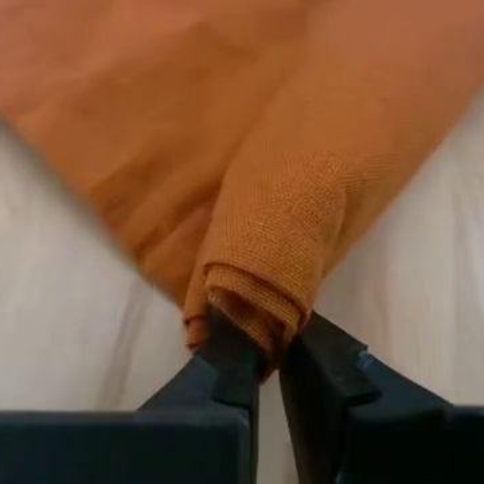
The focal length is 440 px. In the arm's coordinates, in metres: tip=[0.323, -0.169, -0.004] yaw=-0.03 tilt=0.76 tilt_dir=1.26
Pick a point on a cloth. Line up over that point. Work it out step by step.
Cloth: pixel (237, 118)
Going straight down, the gripper lands at: (254, 327)
Error right in the image ≈ -0.005 m
Error up in the image ≈ 0.062 m
Image right, in the arm's axes = (cos(yaw), sin(yaw)) = (cos(-0.03), sin(-0.03)) = (1.000, -0.030)
Image up, in the arm's axes = (-sin(yaw), cos(yaw)) = (0.030, 1.000)
Move = error right × image right + error up × image up = -0.005 × (1.000, -0.030) + 0.062 × (0.030, 1.000) = (-0.003, 0.062) m
Target = tip + move = (0.323, -0.169) + (-0.003, 0.062) = (0.320, -0.107) m
Length of the move = √((-0.003)² + 0.062²) = 0.062 m
Lined up to begin with (within 0.02 m)? 0.062 ≥ 0.02, so no
